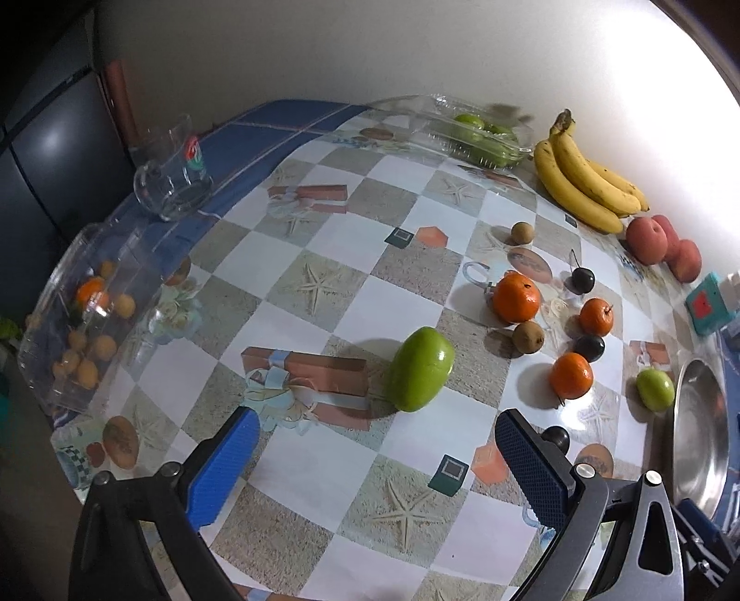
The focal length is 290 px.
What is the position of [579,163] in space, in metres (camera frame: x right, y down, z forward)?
(0.274, -0.216, 0.260)

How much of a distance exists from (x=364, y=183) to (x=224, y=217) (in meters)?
0.162

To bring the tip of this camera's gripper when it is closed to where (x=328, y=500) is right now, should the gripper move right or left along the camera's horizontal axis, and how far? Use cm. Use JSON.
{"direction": "left", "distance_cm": 2.9}

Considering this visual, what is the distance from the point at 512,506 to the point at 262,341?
0.220 metres

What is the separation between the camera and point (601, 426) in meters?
0.177

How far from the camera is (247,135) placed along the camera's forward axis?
14.67 inches

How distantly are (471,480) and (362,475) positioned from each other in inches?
2.84

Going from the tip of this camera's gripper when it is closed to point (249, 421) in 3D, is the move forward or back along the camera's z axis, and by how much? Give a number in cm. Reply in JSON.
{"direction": "back", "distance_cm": 3.1}

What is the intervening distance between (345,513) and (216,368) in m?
0.139

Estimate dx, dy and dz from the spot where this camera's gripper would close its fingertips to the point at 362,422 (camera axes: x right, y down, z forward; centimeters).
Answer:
(-0.8, 2.9, 4.8)

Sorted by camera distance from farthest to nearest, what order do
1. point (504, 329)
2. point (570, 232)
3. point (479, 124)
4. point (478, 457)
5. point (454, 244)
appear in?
point (479, 124) > point (570, 232) > point (454, 244) > point (504, 329) > point (478, 457)

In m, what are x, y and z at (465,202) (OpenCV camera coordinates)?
(0.102, -0.137, 0.286)

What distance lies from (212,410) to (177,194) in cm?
25.7

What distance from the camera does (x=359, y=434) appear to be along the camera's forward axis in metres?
0.175

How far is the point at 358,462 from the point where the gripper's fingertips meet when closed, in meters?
0.064

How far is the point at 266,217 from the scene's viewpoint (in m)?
0.266

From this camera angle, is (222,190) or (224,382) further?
(222,190)

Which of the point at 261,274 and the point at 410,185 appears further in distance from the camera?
the point at 410,185

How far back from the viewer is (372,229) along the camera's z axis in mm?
259

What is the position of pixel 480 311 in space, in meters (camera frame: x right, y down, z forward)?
(0.087, -0.011, 0.223)

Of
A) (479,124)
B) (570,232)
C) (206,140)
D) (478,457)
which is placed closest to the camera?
(478,457)

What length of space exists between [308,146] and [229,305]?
10.10 inches

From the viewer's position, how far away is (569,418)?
0.181 meters

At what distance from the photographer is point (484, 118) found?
1.158ft

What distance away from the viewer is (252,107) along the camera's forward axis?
504 millimetres

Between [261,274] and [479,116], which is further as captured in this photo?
[479,116]

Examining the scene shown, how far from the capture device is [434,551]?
138mm
